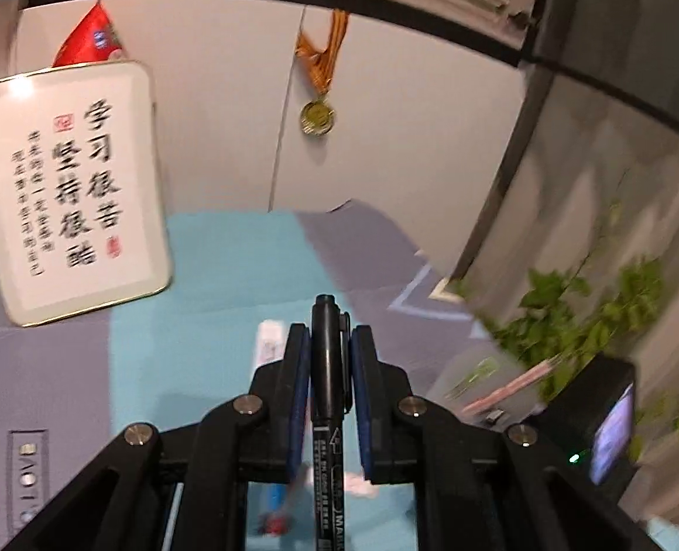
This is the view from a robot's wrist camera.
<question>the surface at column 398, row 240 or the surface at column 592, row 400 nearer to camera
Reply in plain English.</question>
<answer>The nearer to the camera, of the surface at column 398, row 240 and the surface at column 592, row 400, is the surface at column 592, row 400.</answer>
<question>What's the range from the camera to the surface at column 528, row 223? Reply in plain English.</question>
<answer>Seen from the camera, the surface at column 528, row 223 lies at a depth of 84 cm.</answer>
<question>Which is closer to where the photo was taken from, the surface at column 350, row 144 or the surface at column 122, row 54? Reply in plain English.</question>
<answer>Between the surface at column 122, row 54 and the surface at column 350, row 144, the nearer to the camera turns out to be the surface at column 122, row 54.</answer>
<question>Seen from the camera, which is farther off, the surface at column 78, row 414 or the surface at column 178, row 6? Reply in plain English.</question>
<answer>Out of the surface at column 78, row 414 and the surface at column 178, row 6, the one further from the camera is the surface at column 178, row 6.</answer>
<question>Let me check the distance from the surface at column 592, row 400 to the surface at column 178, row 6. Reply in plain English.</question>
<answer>The surface at column 178, row 6 lies at a distance from the surface at column 592, row 400 of about 66 cm.</answer>
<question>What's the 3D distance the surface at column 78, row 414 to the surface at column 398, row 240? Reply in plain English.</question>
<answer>Going straight from the surface at column 78, row 414 to the surface at column 398, row 240 covers 47 cm.</answer>
